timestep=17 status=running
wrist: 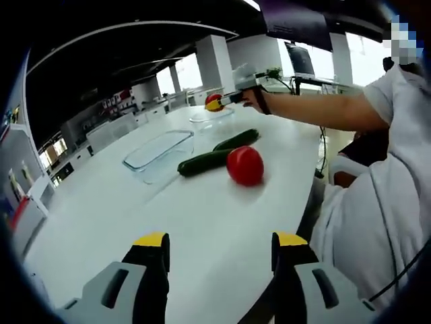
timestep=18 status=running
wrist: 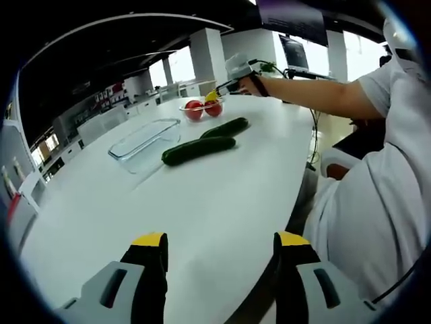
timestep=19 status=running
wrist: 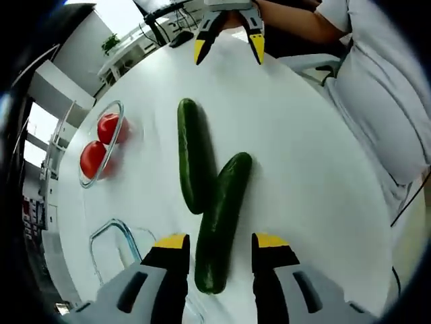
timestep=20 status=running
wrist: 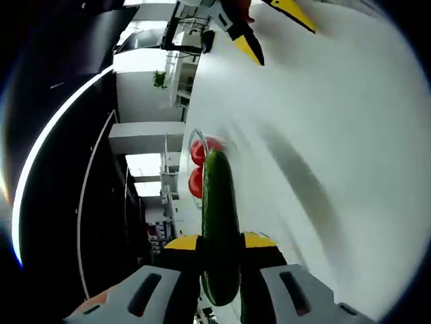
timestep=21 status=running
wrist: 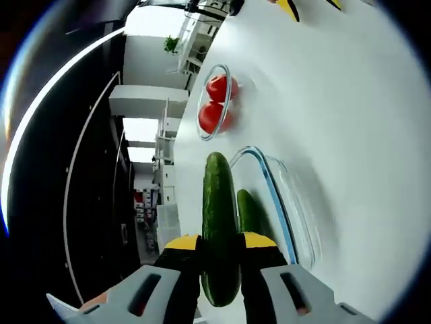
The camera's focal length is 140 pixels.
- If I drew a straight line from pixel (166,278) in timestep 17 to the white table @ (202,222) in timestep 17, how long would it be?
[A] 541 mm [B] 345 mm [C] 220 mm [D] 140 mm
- D
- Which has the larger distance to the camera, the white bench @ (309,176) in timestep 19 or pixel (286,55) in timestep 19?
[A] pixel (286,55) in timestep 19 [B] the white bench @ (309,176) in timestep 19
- A
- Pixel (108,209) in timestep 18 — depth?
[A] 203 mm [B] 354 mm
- A
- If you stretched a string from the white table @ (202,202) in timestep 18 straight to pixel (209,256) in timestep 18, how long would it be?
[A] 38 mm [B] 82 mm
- B
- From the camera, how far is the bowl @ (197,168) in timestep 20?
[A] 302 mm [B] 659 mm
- A
